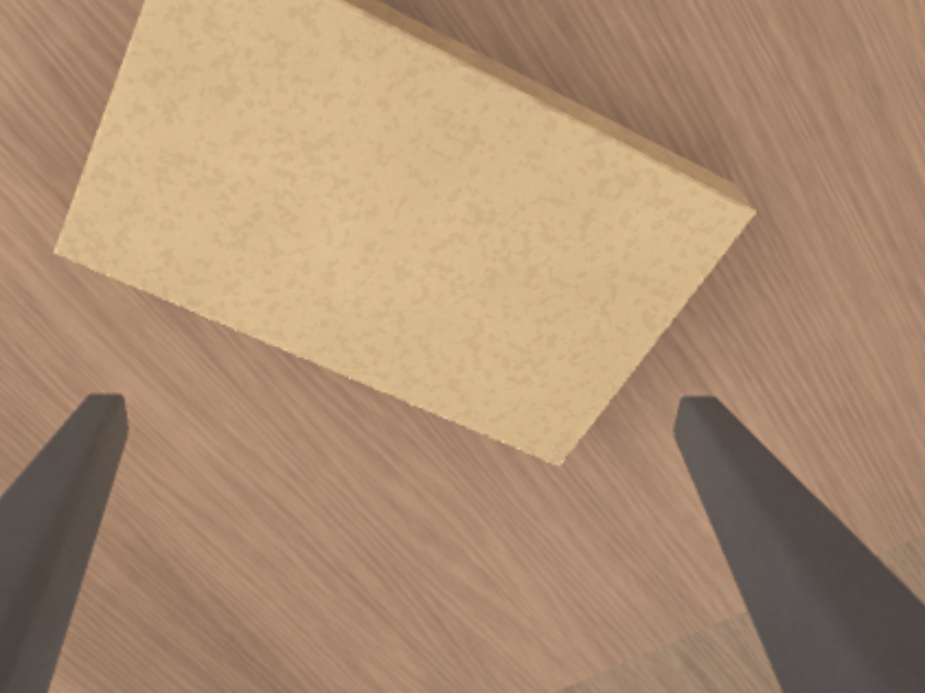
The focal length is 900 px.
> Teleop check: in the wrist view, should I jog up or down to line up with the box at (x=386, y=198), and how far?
up 0.9 centimeters
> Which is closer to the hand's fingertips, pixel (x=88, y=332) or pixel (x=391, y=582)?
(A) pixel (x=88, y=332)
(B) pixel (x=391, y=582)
A
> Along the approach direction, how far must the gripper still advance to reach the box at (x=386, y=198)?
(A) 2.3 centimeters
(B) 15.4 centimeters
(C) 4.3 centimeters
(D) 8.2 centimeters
D
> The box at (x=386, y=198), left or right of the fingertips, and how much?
left 0.1 centimeters
